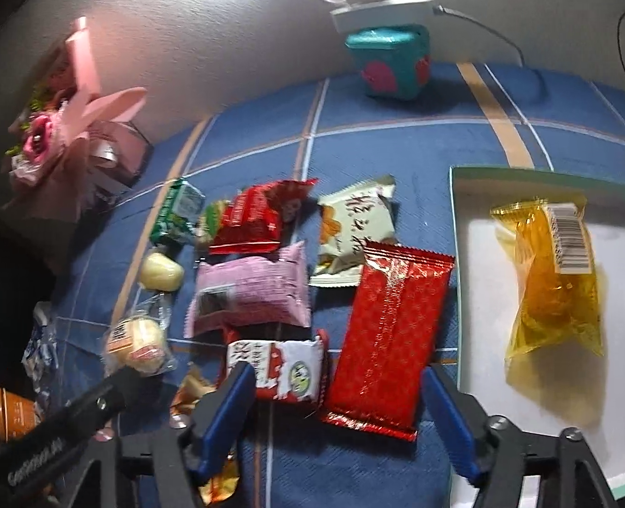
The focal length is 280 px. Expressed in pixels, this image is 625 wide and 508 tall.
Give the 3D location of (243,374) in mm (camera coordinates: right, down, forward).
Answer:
(-27, 45, 99)

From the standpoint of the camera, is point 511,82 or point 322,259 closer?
point 322,259

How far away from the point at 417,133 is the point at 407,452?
0.272m

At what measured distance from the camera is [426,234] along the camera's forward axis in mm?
196

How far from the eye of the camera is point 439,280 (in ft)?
0.536

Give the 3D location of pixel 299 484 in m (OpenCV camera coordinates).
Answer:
(-0.012, 0.150, 0.140)

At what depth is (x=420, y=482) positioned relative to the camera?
0.118 meters

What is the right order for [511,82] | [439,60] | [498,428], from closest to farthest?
1. [498,428]
2. [511,82]
3. [439,60]

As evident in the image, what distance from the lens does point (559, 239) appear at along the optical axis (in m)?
0.111

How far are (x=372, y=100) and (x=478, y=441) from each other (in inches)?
13.60

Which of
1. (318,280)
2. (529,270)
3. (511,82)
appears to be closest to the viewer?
(529,270)

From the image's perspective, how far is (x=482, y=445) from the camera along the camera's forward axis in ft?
0.181

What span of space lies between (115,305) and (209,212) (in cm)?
18.9

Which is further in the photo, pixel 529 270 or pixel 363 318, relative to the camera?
pixel 363 318

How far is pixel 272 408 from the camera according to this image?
174 millimetres

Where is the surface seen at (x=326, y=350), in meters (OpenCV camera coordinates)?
(0.009, 0.062, 0.174)

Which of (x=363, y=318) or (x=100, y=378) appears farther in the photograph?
(x=100, y=378)

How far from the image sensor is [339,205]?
0.212m

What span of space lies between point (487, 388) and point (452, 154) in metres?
0.196

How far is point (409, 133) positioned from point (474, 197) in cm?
10.5

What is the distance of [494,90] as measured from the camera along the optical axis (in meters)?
0.253

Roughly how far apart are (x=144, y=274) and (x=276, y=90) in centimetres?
34.0

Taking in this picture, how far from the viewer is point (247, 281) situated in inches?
7.51
